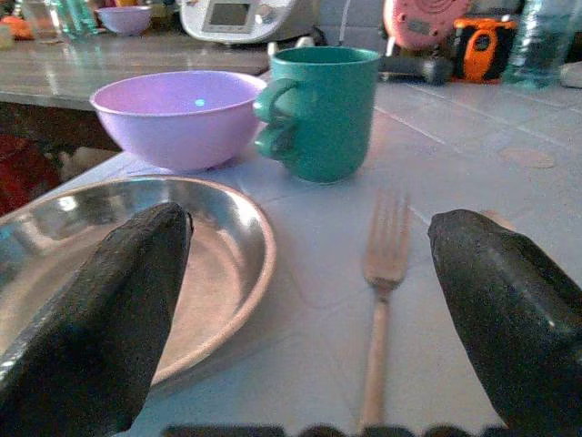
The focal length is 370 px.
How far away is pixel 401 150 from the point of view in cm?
35.2

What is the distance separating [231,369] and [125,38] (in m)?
1.139

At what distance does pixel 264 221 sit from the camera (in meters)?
0.201

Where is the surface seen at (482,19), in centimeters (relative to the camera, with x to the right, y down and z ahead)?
(27.3, -27.6, 51.3)

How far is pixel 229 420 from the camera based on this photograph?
13.5 centimetres

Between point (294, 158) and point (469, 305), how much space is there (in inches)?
8.02

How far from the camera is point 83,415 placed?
5.8 centimetres

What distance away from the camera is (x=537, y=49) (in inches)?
19.51

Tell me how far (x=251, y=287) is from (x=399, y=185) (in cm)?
16.5

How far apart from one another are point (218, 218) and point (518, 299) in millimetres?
181

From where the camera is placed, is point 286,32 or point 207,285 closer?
point 207,285

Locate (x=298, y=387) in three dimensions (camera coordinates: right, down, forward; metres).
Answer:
(0.004, 0.069, 0.145)

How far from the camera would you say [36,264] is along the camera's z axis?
0.687 ft

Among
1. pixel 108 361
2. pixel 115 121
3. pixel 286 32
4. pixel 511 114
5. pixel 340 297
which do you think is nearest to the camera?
pixel 108 361

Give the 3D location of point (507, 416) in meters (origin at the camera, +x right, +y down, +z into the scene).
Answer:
(0.041, 0.038, 0.069)

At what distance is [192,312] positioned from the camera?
18.0 centimetres

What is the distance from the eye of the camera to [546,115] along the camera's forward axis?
1.426 ft

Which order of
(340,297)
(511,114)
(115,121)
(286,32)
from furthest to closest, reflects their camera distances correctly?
(286,32) → (511,114) → (115,121) → (340,297)

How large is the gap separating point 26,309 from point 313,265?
5.91 inches

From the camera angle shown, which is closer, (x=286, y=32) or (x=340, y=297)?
(x=340, y=297)

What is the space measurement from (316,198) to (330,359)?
0.142 metres

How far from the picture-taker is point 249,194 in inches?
11.01

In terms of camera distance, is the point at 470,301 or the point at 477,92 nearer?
the point at 470,301
